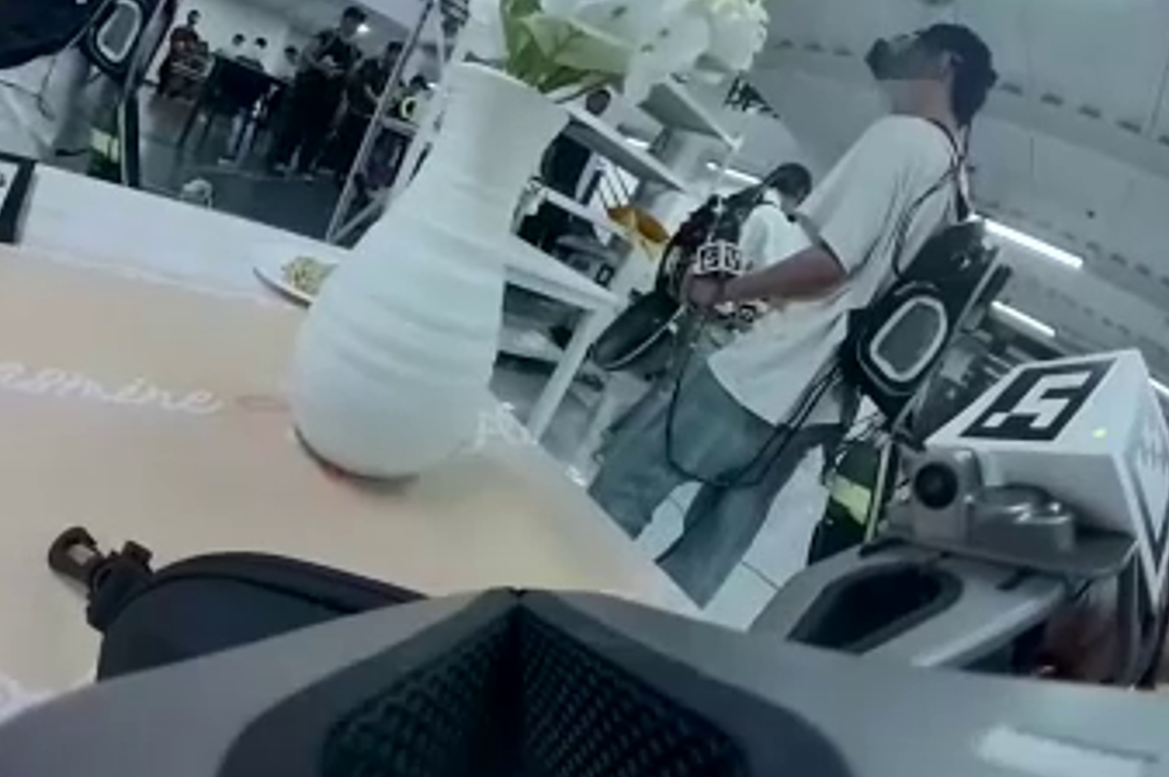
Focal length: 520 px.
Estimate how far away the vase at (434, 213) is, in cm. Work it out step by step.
Actual span ≈ 19.9 cm
Edges: (365, 473), (475, 64)
Span in the image = √((475 - 365)² + (473 - 64)²) = 424 px
Distance from the camera = focal length × actual span / span in the image = 520 × 19.9 / 424 = 24.4 cm
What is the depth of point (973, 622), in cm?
10.6
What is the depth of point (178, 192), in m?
2.42
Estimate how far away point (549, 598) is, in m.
0.10
